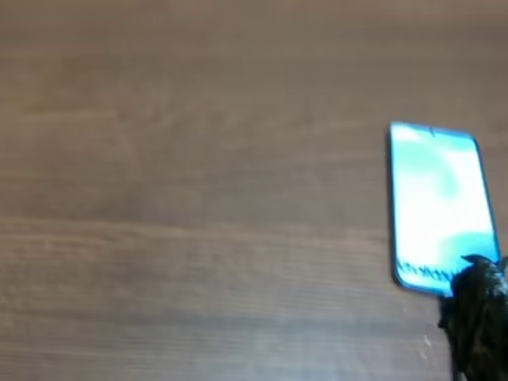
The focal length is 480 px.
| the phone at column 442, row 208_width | 0.081 m |
